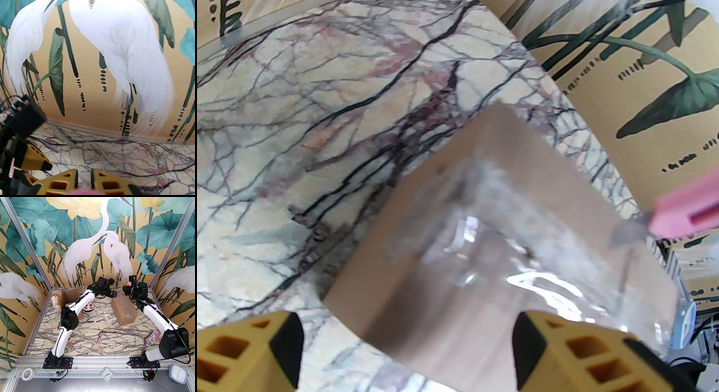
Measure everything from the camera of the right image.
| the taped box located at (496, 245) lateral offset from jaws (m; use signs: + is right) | 0.042 |
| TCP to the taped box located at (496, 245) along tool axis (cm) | 3.6 |
